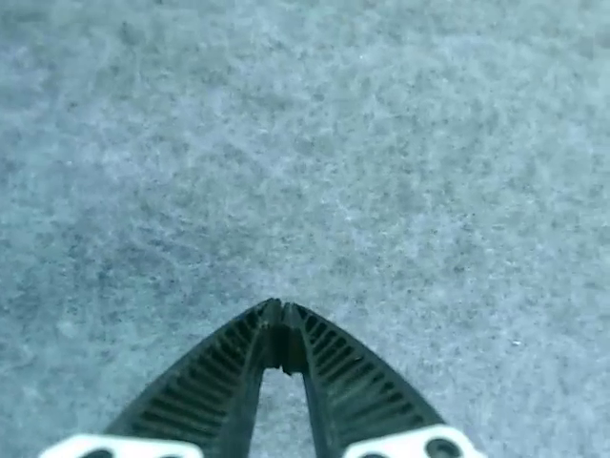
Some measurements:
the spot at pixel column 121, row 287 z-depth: 5.2 inches.
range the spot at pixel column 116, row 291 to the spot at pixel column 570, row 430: 6.0 inches.
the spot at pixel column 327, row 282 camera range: 5.5 inches.
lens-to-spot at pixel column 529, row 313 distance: 5.8 inches.
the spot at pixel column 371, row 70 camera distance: 6.0 inches.
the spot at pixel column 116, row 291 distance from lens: 5.2 inches.
